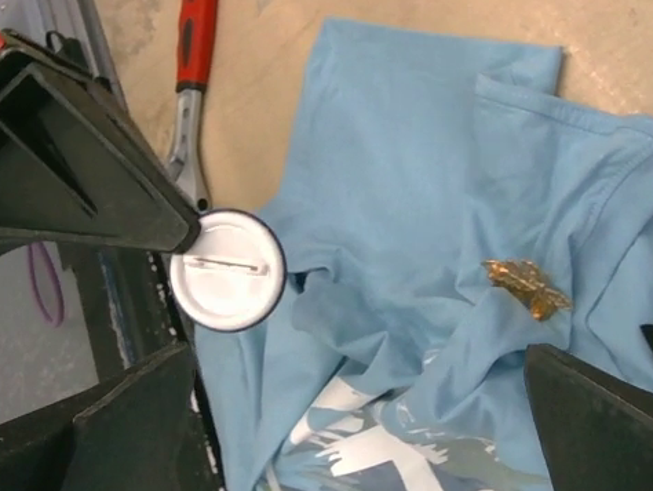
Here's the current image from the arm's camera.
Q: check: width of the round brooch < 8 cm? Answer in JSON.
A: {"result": true}
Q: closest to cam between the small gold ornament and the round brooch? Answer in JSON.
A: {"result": "round brooch"}
